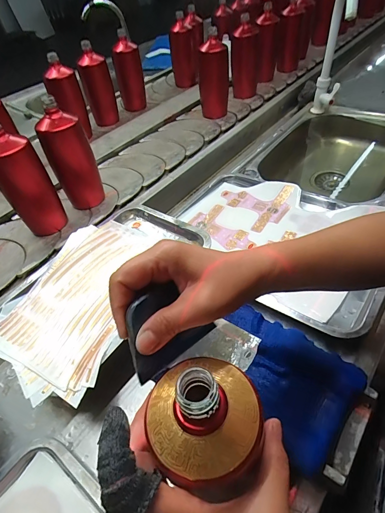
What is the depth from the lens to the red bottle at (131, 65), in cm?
96.4
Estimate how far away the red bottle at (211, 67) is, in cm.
86.3
